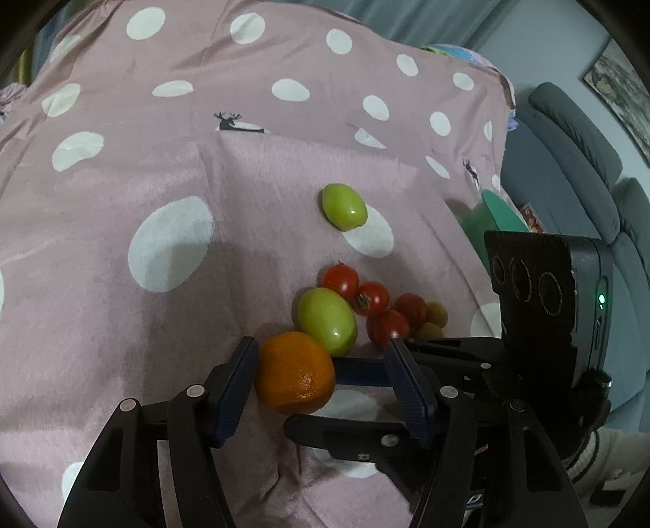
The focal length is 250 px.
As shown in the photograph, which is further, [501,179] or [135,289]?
[501,179]

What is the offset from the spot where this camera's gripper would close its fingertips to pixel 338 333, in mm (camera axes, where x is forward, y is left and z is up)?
(15, -9, 2)

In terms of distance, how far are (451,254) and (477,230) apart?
0.056 meters

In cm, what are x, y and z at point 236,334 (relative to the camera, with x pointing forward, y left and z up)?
(12.1, 4.4, -2.9)

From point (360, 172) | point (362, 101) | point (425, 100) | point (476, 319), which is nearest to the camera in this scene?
point (476, 319)

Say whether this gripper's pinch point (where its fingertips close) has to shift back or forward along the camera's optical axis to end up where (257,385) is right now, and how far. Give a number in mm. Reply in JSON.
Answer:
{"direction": "back", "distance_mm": 18}

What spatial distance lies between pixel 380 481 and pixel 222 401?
0.109 meters

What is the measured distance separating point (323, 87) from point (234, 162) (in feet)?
1.087

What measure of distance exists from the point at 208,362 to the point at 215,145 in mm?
178

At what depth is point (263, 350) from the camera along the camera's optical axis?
4.84 inches

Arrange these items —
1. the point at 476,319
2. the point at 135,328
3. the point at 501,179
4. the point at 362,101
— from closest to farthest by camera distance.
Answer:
the point at 135,328 → the point at 476,319 → the point at 362,101 → the point at 501,179

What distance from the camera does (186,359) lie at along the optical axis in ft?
0.367

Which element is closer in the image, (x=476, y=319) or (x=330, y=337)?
(x=330, y=337)

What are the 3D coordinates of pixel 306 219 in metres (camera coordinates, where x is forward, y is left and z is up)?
(0.220, 0.015, 0.052)

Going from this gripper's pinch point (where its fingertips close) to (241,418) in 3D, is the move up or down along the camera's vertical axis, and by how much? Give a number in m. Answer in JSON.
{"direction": "down", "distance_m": 0.032}

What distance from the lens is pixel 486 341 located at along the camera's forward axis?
0.137 metres

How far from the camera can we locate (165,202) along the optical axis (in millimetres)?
154

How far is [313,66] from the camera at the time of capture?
35.9 centimetres

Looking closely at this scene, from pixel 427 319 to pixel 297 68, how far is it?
476 millimetres

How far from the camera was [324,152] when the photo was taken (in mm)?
248

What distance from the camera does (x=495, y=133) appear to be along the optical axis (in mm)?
534

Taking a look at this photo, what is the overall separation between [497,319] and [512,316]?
0.155 m

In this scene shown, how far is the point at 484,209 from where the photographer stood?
10.06 inches

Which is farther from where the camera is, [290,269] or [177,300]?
[290,269]

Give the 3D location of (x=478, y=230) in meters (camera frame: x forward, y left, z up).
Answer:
(0.265, -0.195, 0.060)

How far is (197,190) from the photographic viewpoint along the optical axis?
156mm

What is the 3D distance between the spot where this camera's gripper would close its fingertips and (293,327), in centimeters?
4.0
